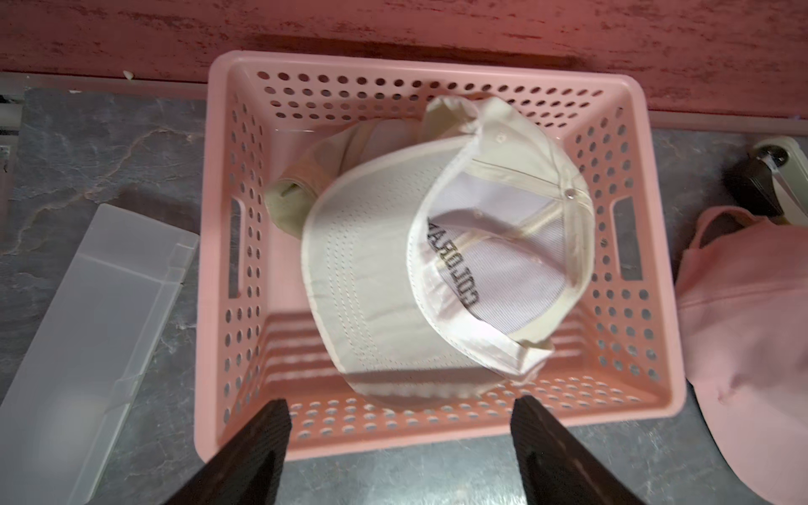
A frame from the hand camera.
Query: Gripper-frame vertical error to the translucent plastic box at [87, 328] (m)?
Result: down: 0.060 m
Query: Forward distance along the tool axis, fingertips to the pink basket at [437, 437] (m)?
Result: 0.052 m
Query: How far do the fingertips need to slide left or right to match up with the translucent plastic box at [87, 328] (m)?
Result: left: 0.241 m
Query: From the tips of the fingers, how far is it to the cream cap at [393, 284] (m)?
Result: 0.122 m
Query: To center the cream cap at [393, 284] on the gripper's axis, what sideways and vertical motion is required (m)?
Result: left: 0.005 m / down: 0.030 m
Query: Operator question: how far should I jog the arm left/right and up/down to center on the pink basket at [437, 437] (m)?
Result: right: 0.024 m / down: 0.098 m
